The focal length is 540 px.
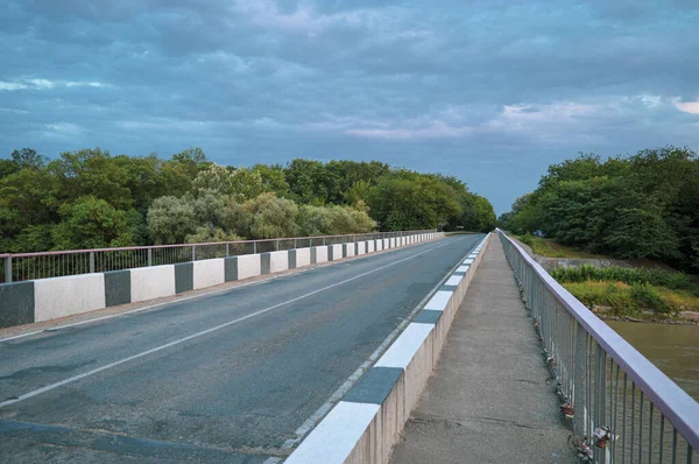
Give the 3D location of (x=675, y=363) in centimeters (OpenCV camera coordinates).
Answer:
(1474, 593, 2442)

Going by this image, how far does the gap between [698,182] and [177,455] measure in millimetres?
78033

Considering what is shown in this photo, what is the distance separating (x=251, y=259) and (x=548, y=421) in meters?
14.8

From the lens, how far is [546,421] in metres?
4.92

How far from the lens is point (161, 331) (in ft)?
29.6

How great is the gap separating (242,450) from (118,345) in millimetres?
4538

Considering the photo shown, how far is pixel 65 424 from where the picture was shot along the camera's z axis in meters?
4.73

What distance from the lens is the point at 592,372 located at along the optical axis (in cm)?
449

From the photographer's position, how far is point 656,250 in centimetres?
6269

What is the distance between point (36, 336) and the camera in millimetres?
8648

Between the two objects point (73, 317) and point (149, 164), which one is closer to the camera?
point (73, 317)

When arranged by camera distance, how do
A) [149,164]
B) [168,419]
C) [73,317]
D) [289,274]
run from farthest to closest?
[149,164], [289,274], [73,317], [168,419]

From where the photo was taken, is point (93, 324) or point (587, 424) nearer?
point (587, 424)

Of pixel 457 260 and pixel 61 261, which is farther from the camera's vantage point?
pixel 457 260

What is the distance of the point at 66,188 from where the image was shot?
58.4m

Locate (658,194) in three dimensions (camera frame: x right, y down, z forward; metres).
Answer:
(38.19, -4.67, 66.62)

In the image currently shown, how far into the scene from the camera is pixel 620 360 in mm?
2904

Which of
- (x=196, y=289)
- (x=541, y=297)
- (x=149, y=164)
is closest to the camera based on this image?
(x=541, y=297)

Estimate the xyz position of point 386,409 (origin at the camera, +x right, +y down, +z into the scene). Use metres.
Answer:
(0.26, 1.28, 3.88)

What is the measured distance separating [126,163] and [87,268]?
5734 cm

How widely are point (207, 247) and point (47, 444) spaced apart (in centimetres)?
1324

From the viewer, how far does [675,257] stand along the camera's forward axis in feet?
212

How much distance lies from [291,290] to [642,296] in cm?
3710
